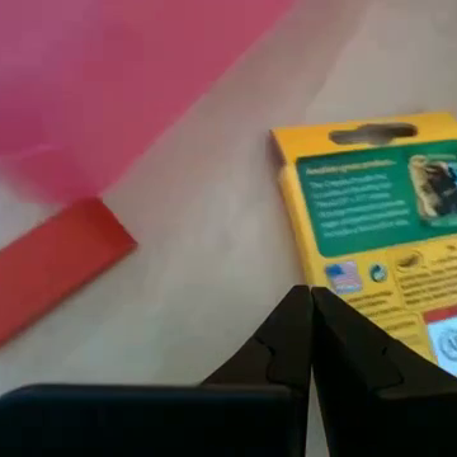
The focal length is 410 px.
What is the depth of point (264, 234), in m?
0.13
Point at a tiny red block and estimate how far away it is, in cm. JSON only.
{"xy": [31, 292], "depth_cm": 10.8}
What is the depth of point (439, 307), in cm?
12.4
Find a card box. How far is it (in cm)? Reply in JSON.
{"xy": [405, 241], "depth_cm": 12.9}
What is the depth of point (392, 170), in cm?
13.6
